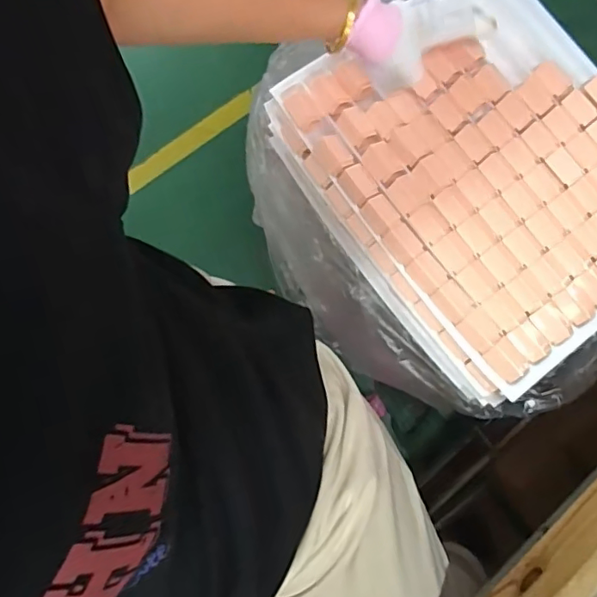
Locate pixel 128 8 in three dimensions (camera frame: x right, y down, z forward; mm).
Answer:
(-110, -192, 356)

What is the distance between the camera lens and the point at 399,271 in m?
0.52

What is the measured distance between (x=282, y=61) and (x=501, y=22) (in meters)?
0.28

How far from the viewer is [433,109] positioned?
1.689ft

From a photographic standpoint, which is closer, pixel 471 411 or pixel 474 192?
pixel 474 192

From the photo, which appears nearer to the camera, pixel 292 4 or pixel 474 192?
pixel 292 4

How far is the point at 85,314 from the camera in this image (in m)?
0.26

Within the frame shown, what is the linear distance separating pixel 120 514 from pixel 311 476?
0.24 metres

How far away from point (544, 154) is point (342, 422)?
12.96 inches

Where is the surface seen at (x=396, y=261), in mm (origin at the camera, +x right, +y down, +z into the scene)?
(100, -37, 518)

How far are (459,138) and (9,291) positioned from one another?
41.9 cm

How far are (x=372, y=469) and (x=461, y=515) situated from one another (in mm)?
586

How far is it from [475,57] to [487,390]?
13.55 inches

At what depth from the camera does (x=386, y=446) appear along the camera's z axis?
0.51 metres

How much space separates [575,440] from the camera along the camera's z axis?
0.74m

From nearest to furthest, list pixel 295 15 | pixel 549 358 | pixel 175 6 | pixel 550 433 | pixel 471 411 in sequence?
pixel 175 6 < pixel 295 15 < pixel 549 358 < pixel 471 411 < pixel 550 433

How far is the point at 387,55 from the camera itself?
449 mm

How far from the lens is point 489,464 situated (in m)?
0.90

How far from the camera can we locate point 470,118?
0.51 meters

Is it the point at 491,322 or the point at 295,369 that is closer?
the point at 295,369

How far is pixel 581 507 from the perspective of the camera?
422 mm

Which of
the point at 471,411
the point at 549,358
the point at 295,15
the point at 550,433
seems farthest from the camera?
the point at 550,433

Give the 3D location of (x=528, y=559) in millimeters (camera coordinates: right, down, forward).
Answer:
(189, 212, 429)
